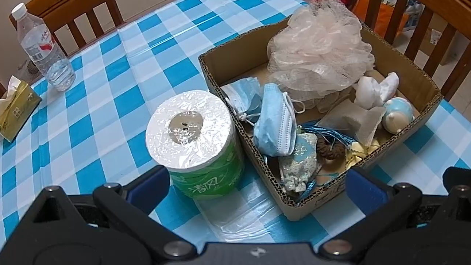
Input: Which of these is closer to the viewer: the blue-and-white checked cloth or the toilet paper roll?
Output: The toilet paper roll
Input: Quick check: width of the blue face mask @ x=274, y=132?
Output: Approximately 4.2 cm
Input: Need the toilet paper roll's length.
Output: Approximately 12.9 cm
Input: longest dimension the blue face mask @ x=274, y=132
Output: Approximately 8.1 cm
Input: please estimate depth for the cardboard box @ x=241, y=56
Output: Approximately 42.6 cm
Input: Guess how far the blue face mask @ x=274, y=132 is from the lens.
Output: Approximately 30.1 cm
